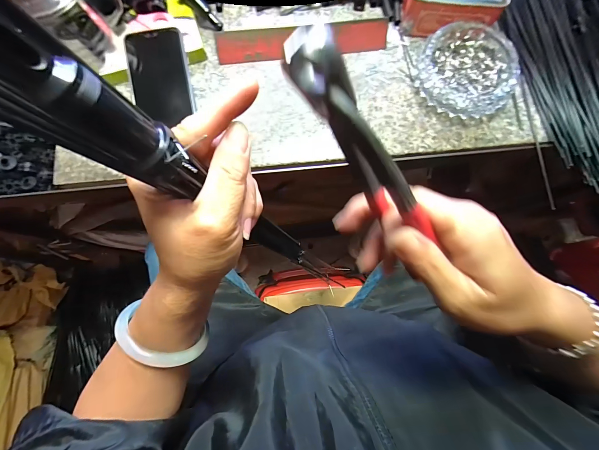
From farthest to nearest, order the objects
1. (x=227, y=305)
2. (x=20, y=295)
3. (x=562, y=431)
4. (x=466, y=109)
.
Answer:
(x=20, y=295)
(x=227, y=305)
(x=466, y=109)
(x=562, y=431)

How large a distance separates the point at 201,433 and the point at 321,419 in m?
0.103

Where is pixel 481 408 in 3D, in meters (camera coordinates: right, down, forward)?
(0.143, 0.144, 0.211)

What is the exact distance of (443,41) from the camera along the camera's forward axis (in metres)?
0.358

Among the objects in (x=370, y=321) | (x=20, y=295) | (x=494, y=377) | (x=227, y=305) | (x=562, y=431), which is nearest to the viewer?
(x=562, y=431)

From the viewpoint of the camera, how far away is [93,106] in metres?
0.086

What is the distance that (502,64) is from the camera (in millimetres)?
346

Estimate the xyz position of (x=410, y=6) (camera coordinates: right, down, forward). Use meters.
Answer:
(0.146, -0.288, 0.354)

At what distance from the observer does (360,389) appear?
248 mm

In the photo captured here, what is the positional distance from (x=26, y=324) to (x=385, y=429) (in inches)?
50.69

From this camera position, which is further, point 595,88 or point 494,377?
point 595,88

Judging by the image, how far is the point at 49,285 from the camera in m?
0.915

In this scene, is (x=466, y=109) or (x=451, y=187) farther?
(x=451, y=187)

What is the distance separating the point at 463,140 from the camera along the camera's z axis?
34.8cm

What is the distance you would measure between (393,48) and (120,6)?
36.0 cm

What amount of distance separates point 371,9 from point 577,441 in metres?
0.515

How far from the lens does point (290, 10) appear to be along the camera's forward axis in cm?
39.1

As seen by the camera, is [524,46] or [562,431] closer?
[562,431]

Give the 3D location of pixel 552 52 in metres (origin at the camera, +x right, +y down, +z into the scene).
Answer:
(0.343, -0.234, 0.364)

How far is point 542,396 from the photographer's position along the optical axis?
0.724ft

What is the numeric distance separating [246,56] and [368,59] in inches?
6.65

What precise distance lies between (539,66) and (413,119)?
0.638 feet

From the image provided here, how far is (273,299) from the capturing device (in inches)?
23.12
